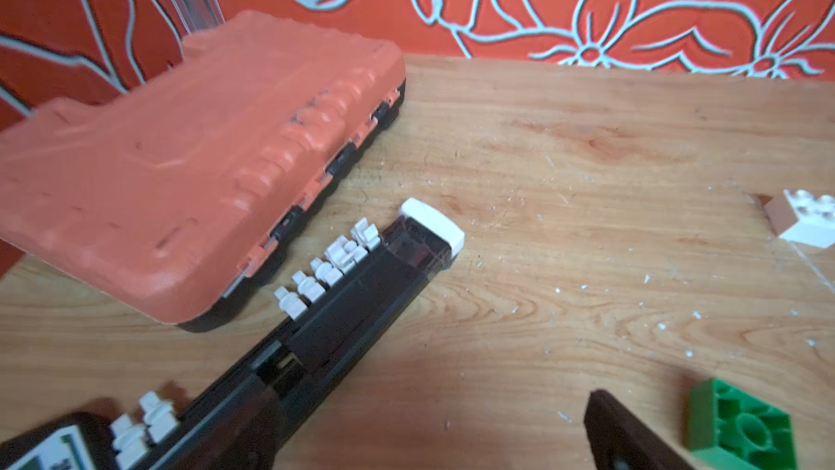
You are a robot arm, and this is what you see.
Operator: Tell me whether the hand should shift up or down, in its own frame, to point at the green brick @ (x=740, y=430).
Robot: You'd move down.
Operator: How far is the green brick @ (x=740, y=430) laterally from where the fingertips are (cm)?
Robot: Roughly 14.4 cm to the right.
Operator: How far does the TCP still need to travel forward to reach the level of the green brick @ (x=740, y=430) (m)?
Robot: Something like 0.028 m.
